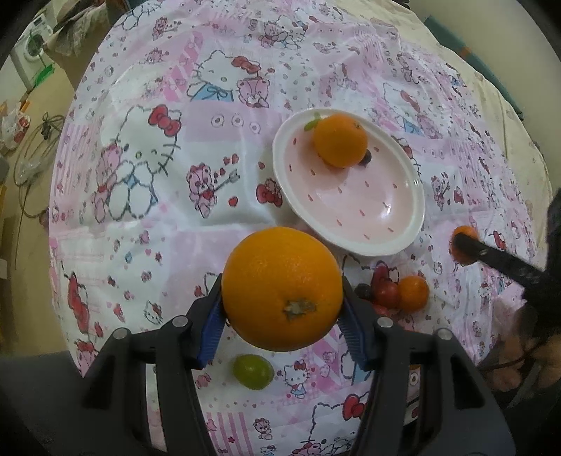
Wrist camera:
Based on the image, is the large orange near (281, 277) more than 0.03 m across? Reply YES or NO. YES
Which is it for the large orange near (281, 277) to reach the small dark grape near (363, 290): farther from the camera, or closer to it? farther
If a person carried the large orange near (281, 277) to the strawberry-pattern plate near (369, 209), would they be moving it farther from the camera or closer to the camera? farther
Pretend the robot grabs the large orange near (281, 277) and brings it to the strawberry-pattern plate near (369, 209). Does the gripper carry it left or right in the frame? right
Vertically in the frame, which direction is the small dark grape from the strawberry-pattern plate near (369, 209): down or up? down
